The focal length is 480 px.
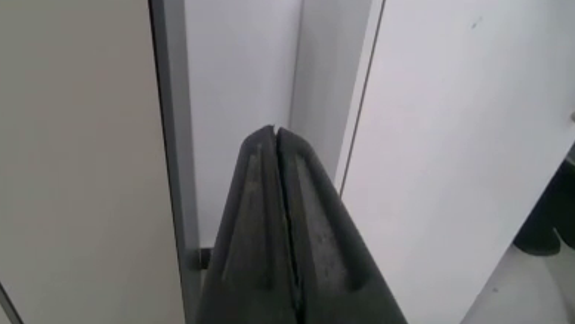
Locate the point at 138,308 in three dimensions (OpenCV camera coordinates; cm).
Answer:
(-17.0, 16.6, 53.1)

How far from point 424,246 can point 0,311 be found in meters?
0.466

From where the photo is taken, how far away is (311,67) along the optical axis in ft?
1.724

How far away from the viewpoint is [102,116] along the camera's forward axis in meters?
0.345

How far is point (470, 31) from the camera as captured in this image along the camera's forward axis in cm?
34.5

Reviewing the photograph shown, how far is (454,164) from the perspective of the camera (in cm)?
43.5

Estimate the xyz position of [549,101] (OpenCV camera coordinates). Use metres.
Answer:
(0.202, -0.047, 0.398)

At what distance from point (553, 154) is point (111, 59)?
376 mm

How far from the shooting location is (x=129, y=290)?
50.5 cm

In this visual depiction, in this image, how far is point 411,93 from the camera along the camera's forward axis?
377 millimetres

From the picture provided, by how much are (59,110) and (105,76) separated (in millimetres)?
47

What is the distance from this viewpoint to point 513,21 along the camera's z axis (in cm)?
34.5

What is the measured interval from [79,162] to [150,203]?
7.3 centimetres

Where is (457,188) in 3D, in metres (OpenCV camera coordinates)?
(0.153, 0.025, 0.458)

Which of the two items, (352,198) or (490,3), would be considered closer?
(490,3)

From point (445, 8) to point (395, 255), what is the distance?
273 mm

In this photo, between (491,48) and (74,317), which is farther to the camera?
(74,317)

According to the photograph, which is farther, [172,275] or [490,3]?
[172,275]

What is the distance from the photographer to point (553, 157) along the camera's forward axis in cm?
44.6

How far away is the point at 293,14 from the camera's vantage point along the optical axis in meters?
0.559

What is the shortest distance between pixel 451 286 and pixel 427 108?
0.278 metres
